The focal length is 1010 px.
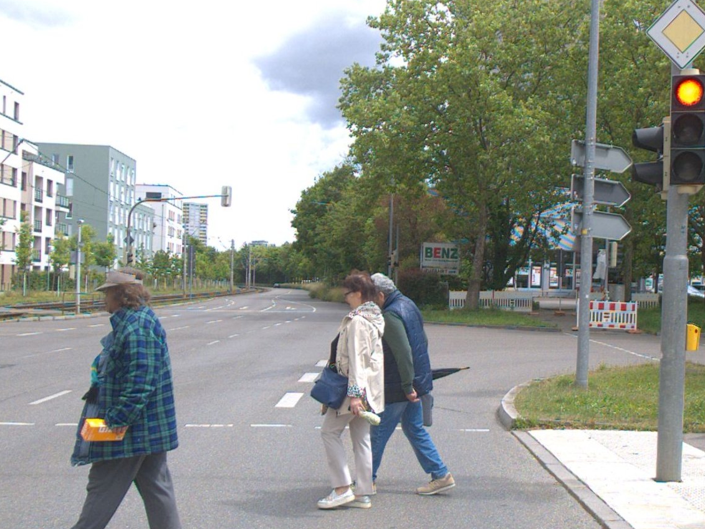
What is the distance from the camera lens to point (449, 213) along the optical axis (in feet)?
174

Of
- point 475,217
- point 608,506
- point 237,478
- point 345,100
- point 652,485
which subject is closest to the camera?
point 608,506

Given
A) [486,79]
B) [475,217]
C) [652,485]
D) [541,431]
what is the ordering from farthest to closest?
[475,217], [486,79], [541,431], [652,485]

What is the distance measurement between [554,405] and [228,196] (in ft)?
140

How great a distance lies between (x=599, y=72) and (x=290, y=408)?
620 cm

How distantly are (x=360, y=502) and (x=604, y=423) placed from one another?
4.68 metres

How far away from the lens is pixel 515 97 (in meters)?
47.1

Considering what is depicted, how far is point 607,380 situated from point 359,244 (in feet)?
164

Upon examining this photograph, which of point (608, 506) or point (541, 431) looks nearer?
point (608, 506)

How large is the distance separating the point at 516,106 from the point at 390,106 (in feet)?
19.3

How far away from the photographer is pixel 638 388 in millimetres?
14254

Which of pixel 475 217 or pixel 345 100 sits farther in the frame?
pixel 475 217

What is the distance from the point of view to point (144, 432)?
545 cm

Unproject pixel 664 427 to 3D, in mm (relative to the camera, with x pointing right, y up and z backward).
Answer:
(3393, -1693, -10784)

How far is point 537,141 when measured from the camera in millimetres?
38875

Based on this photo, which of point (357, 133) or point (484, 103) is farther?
point (357, 133)

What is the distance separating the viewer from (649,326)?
122ft

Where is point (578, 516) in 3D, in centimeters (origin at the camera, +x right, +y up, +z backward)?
(156, -166, -687)

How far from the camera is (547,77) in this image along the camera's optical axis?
4712cm

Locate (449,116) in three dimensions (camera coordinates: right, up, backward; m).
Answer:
(4.11, 5.96, -42.55)

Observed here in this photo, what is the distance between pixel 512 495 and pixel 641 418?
4.11m

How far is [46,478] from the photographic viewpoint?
319 inches

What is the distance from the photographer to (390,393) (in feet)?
23.1
